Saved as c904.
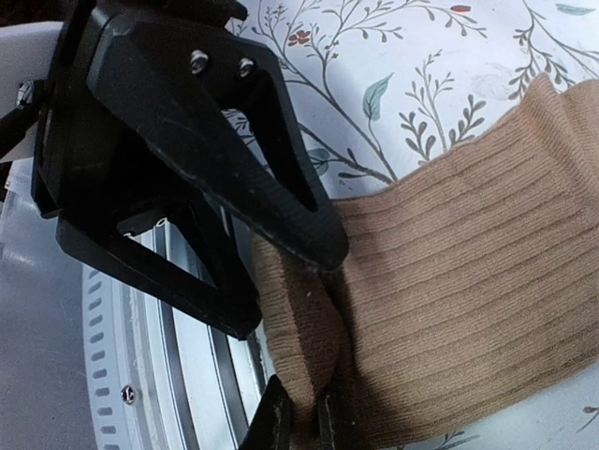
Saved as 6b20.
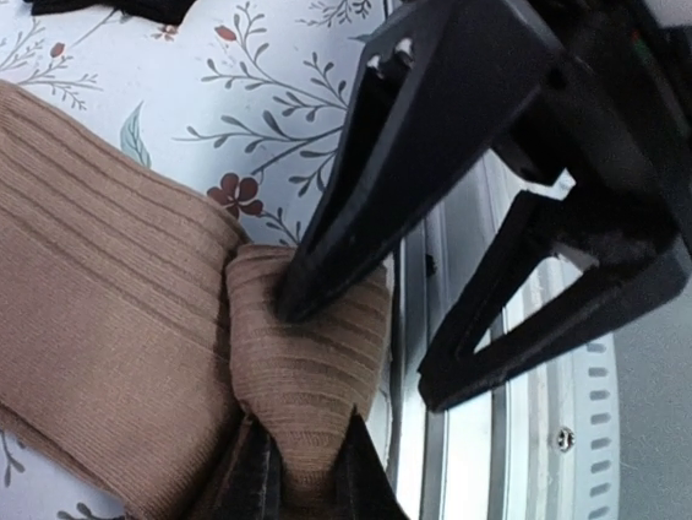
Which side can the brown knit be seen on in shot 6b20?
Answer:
Left
